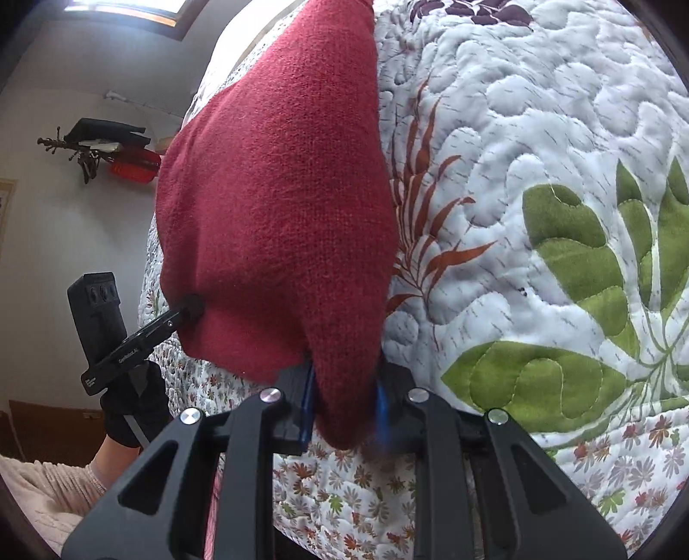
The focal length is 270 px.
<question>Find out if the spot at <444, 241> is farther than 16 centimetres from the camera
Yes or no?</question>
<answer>No</answer>
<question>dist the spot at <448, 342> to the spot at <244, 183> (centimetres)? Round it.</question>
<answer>About 11 centimetres</answer>
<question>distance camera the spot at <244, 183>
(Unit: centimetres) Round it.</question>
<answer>About 11 centimetres</answer>
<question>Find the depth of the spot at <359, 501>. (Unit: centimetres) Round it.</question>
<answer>About 11 centimetres</answer>
